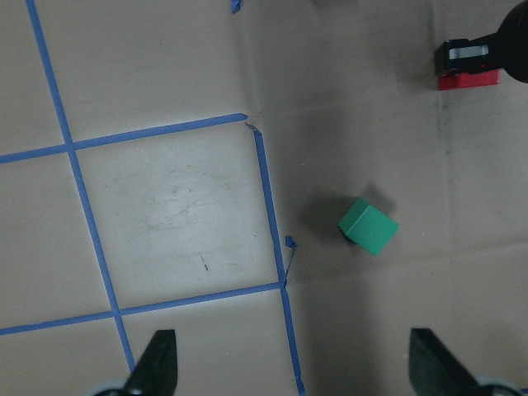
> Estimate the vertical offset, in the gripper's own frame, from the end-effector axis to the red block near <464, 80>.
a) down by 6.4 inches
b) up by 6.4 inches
b
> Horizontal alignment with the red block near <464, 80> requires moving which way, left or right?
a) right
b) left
a
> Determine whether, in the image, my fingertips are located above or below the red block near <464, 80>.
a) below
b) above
a
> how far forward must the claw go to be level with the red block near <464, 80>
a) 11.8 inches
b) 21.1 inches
a
